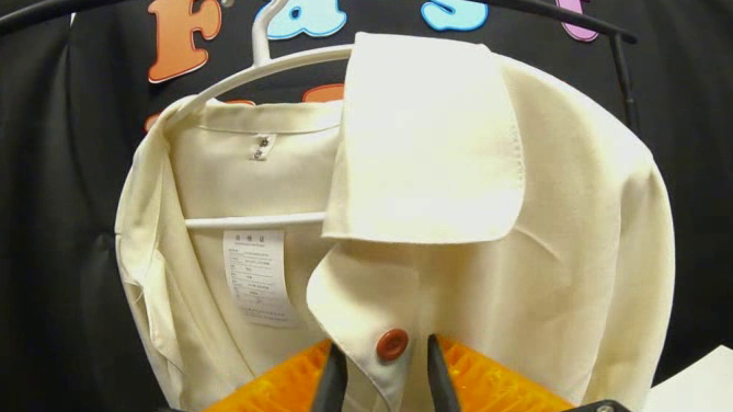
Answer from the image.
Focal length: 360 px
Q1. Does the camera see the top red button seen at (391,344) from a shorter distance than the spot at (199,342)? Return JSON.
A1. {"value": true}

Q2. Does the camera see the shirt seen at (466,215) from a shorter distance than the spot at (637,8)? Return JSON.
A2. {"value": true}

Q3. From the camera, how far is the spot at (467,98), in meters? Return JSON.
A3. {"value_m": 0.130}

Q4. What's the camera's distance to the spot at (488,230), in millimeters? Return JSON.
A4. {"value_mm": 114}

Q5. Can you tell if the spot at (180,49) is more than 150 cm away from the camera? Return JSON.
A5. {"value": false}

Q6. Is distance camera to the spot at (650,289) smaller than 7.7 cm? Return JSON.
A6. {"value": false}

